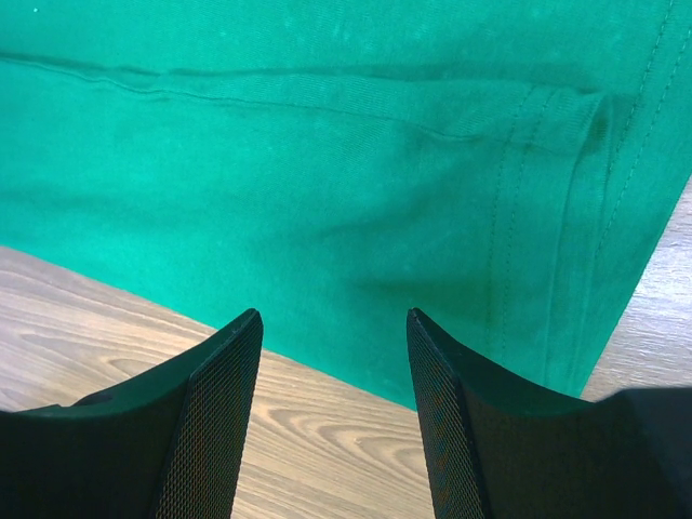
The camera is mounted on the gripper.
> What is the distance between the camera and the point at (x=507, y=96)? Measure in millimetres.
about 129 mm
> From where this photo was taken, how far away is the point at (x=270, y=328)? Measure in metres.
about 0.204 m
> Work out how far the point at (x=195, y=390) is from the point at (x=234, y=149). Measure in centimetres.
about 11.9 cm
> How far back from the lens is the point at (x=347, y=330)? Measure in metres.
about 0.186 m
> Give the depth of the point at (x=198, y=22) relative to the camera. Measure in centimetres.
about 16.5 cm
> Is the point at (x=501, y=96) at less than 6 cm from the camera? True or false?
false
